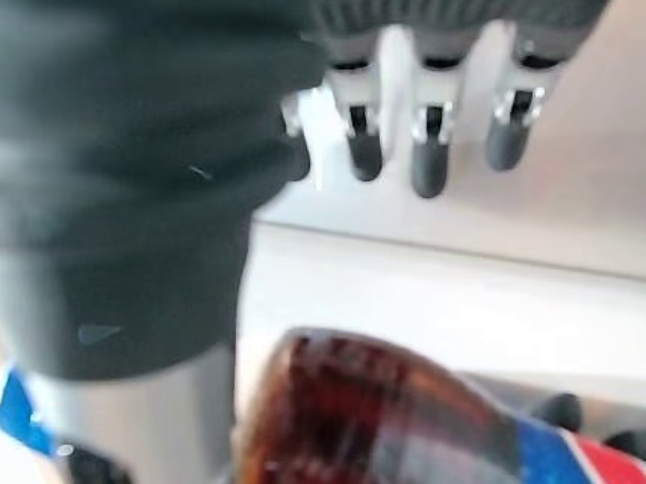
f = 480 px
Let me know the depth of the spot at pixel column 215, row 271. approximately 6.3 centimetres
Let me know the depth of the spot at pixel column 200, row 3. approximately 4.9 centimetres
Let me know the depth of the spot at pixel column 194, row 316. approximately 6.3 centimetres
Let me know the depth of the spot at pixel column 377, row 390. approximately 10.1 centimetres
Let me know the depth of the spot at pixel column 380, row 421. approximately 9.7 centimetres
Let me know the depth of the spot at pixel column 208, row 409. approximately 7.0 centimetres
